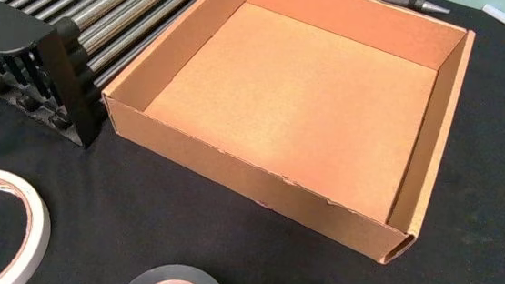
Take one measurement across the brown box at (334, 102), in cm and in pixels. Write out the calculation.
True size ≈ 20.1 cm
Endpoints: (173, 23), (441, 155)
Size in the image = √((441 − 173)² + (155 − 23)²) = 299 px
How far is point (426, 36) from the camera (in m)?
0.289
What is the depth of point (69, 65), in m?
0.198
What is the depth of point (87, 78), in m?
0.220
